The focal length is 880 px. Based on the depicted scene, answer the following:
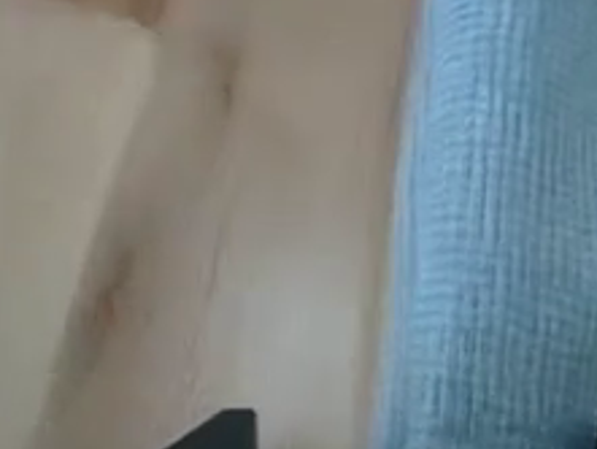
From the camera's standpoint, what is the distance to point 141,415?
110 millimetres

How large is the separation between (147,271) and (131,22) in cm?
3.9

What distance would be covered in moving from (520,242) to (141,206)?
0.051 meters

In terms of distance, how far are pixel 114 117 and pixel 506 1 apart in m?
0.059

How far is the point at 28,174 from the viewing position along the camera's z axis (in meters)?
0.121

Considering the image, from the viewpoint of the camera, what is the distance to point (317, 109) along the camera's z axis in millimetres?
133

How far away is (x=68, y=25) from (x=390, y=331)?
0.209ft

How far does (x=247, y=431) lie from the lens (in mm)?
96

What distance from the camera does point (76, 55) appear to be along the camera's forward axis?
12.9 centimetres

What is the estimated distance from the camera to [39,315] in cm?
11.3

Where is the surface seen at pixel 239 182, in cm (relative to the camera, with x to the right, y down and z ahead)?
(-0.8, -0.6, 12.6)

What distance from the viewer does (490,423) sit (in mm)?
107

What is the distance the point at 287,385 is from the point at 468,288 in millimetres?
27

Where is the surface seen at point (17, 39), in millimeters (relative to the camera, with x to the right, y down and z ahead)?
(-39, -26, 129)

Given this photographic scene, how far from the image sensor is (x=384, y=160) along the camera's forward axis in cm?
13.2

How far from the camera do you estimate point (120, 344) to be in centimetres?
11.3

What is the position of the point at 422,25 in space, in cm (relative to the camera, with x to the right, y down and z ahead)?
(2.0, -3.1, 13.9)

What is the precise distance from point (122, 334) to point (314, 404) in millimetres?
26
